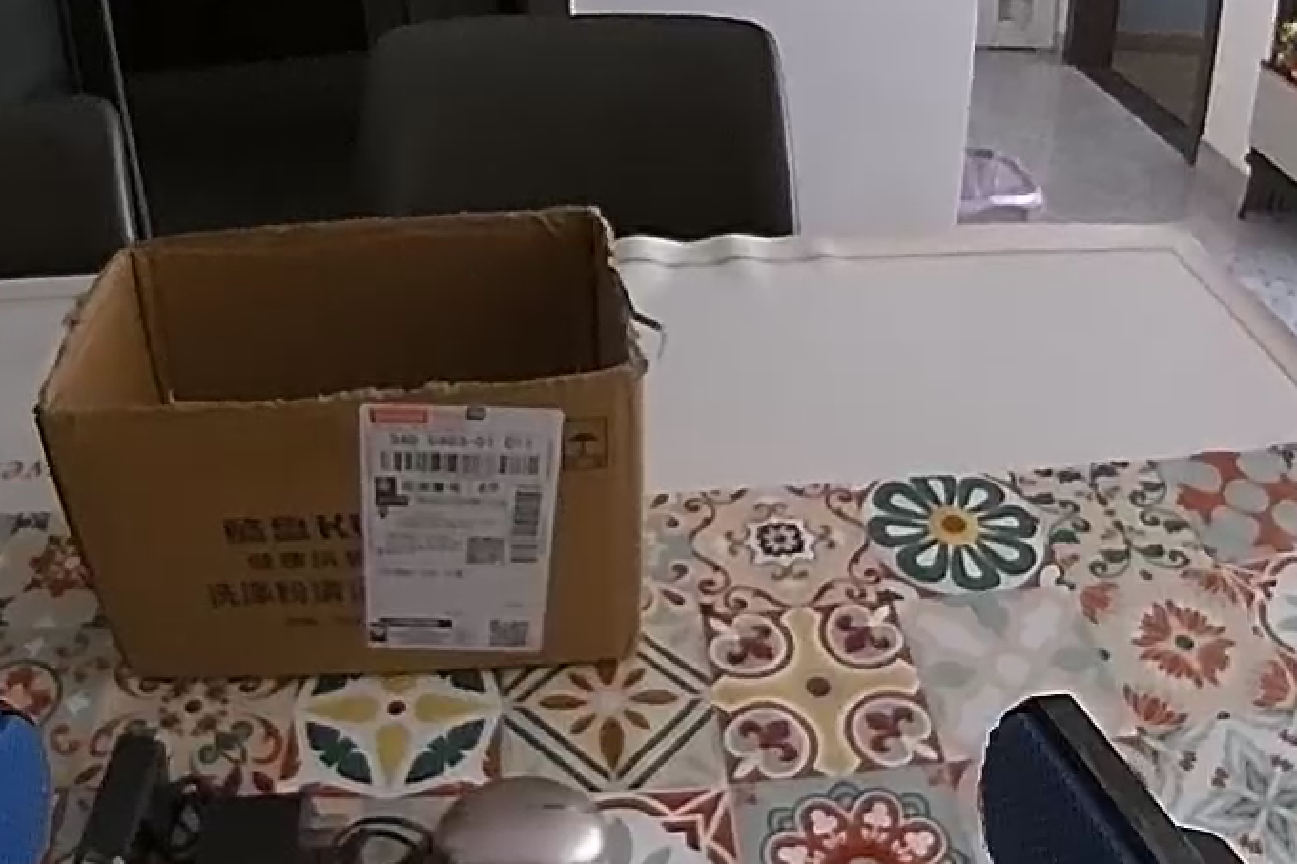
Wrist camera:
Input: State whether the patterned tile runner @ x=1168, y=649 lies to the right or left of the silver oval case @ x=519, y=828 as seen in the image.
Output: right
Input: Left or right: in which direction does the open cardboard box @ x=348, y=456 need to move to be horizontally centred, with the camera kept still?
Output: right
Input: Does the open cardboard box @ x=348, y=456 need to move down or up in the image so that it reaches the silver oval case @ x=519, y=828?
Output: down
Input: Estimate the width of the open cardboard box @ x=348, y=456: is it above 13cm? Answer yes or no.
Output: Yes
